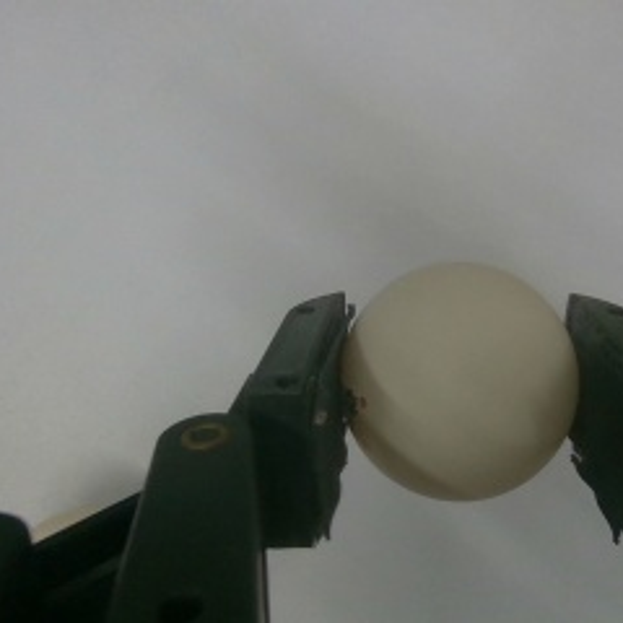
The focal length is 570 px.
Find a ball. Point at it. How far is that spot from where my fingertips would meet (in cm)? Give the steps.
Where the fingertips would meet: at (443, 343), depth ≈ 11.2 cm
Ball: at (458, 354), depth ≈ 8.7 cm
Forward = object depth - fingertip depth = 8.7 - 11.2 = -2.5 cm
Right of the fingertips ≈ 0.0 cm
Down from the fingertips ≈ 0.0 cm
Total distance = √(forward² + right² + down²) = √((-2.5)² + 0.0² + 0.0²) = 2.5 cm
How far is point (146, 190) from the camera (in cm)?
20.9
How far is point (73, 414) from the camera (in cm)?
18.7
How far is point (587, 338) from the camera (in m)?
0.09
